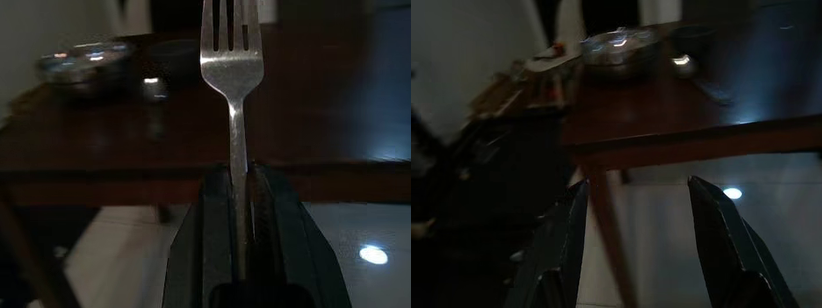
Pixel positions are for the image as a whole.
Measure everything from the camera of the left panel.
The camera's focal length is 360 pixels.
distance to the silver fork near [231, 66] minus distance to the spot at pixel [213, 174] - 0.026 metres.
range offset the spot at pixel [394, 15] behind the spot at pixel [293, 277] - 0.818 metres.
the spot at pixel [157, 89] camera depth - 0.538 metres.
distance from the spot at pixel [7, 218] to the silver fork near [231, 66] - 0.487 metres.
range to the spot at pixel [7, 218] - 0.499 metres.
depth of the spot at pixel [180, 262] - 0.075 metres.
